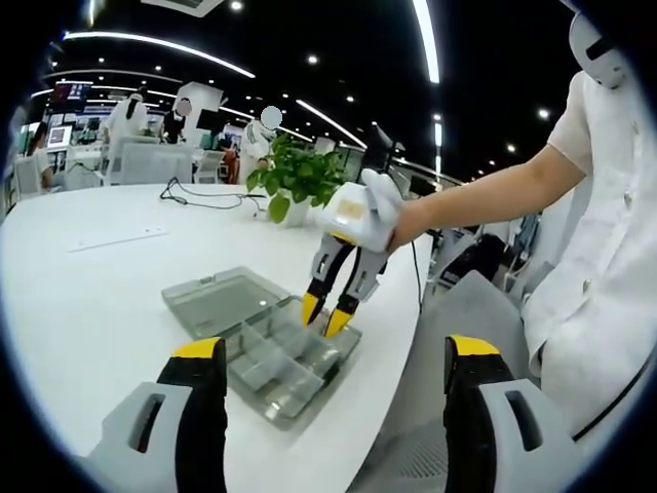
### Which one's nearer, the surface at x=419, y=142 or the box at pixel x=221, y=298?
The box at pixel x=221, y=298.

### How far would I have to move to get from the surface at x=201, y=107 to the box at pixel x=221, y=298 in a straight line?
Approx. 5.68 m.

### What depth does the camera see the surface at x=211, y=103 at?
Approx. 3.87 m.

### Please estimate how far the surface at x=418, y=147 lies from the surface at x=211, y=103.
Approx. 5.36 m.

